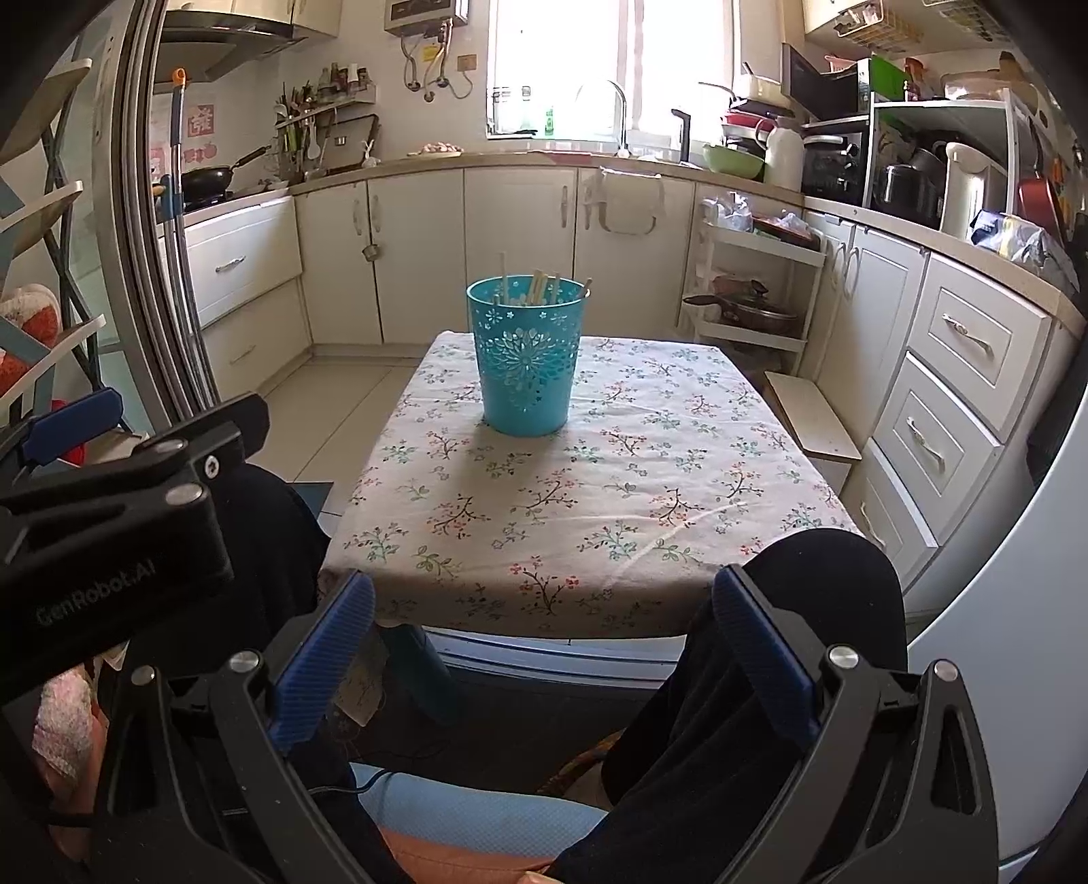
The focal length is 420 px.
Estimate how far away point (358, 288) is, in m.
1.403
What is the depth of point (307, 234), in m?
1.264
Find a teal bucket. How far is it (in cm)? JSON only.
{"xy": [527, 348], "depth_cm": 40.1}
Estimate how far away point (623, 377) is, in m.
0.595
